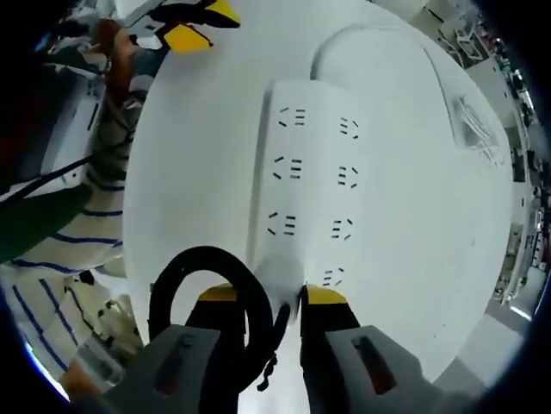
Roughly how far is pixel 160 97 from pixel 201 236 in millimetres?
170

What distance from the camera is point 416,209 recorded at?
17.9cm

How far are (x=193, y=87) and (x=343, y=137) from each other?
16.7 cm

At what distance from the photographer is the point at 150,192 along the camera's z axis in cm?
16.2

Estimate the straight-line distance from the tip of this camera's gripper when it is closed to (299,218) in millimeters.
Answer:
49

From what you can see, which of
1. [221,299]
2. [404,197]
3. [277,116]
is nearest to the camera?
[221,299]

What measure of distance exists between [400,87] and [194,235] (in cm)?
32.1

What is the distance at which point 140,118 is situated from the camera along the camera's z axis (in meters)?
0.15

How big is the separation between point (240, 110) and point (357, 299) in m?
0.25

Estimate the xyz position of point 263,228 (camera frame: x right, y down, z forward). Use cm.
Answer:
(-0.9, 1.8, 15.0)

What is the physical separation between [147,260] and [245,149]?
0.544 ft

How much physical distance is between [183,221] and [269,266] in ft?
0.31

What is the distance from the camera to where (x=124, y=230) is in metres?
0.16

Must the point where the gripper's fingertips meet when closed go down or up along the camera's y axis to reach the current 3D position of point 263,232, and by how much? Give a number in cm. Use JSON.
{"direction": "up", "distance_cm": 3.4}

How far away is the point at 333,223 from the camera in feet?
0.47

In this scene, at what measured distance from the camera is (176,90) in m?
0.15

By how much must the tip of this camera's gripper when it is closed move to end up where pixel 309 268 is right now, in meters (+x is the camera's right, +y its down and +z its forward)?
(0.018, -0.003, 0.018)

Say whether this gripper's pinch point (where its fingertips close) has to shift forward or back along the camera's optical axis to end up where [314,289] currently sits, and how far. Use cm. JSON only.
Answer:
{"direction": "back", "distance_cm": 2.4}

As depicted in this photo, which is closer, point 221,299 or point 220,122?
point 221,299

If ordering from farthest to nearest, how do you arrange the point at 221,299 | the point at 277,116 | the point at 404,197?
the point at 404,197 > the point at 277,116 > the point at 221,299

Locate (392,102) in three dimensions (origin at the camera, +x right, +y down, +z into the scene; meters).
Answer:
(0.150, -0.133, 0.167)

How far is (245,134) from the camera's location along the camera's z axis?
0.535 ft

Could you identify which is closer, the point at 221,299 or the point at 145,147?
the point at 221,299

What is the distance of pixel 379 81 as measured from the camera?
0.16m

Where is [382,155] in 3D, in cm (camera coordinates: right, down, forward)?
(12.0, -5.7, 17.1)

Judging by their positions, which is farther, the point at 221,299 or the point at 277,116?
the point at 277,116

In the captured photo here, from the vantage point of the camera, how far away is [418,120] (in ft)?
0.56
